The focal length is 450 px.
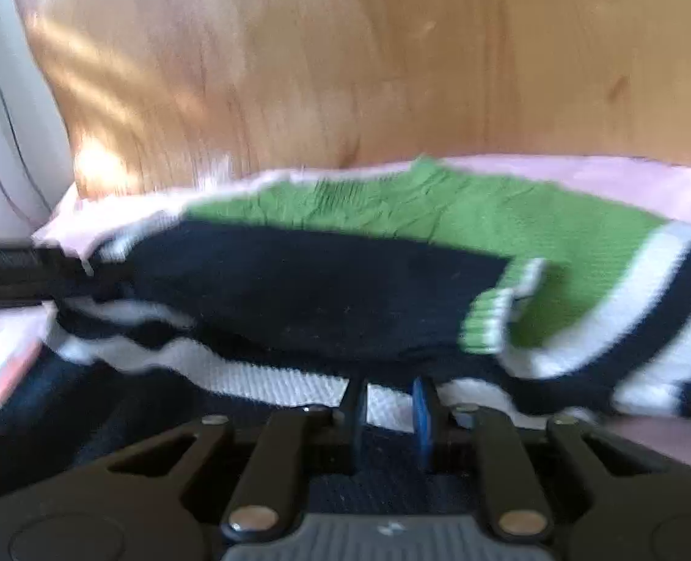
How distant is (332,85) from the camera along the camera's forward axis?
35.9 cm

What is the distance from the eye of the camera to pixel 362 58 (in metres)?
0.330

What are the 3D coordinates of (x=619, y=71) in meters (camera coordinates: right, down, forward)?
(0.180, -0.145, 0.241)

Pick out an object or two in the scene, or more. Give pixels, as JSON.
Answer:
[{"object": "sweater", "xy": [386, 401]}, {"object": "green-and-white cuff", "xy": [496, 316]}]

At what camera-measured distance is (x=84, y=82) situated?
1.559 feet

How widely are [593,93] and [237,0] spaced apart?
0.300m

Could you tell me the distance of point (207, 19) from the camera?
0.358 metres

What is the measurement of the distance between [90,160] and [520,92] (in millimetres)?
566

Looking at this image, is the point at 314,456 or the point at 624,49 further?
the point at 624,49

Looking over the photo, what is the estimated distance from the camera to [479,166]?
0.338 m

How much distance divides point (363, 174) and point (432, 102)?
3.87 inches

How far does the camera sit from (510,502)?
0.190 feet

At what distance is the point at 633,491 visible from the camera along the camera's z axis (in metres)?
0.054

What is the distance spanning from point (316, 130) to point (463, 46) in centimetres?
15.6

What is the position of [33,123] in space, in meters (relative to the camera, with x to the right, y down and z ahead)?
(-0.502, -0.249, 0.561)

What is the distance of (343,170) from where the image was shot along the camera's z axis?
16.16 inches

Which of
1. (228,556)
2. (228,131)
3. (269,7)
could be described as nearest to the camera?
(228,556)

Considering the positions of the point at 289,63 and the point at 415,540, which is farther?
the point at 289,63
